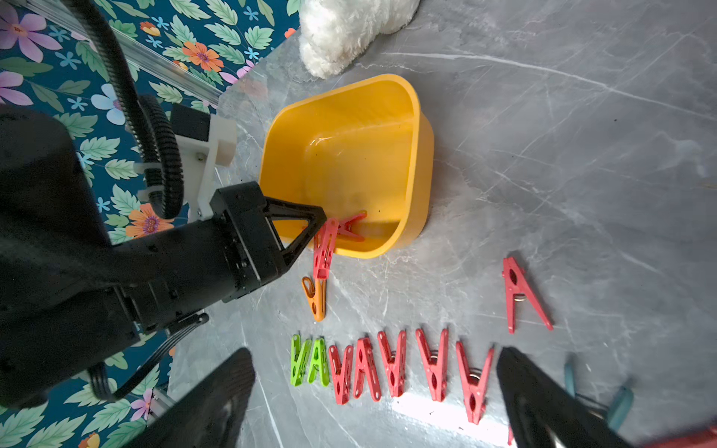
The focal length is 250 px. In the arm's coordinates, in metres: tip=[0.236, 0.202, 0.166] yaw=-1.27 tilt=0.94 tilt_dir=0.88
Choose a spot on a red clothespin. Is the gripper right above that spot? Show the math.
Red clothespin: at (516, 285)
Going straight down, the gripper lands at: (479, 325)
Gap right in the image ~ 0.033 m
Gap up in the image ~ 0.032 m
Image right, in the arm's axes = (cos(yaw), sin(yaw)) = (cos(-1.27), sin(-1.27)) = (0.296, -0.955)
Image up, in the arm's axes = (-sin(yaw), cos(yaw)) = (0.955, 0.296)
Move = gap right * image right + gap up * image up = 0.033 * (0.296, -0.955) + 0.032 * (0.955, 0.296) = (0.040, -0.022) m
Target = tip + move = (0.236, 0.202) + (0.040, -0.022) = (0.276, 0.180) m
Length of the move = sqrt(0.040**2 + (-0.022)**2) = 0.046 m
Lined up (within 0.02 m)? 0.046 >= 0.02, so no
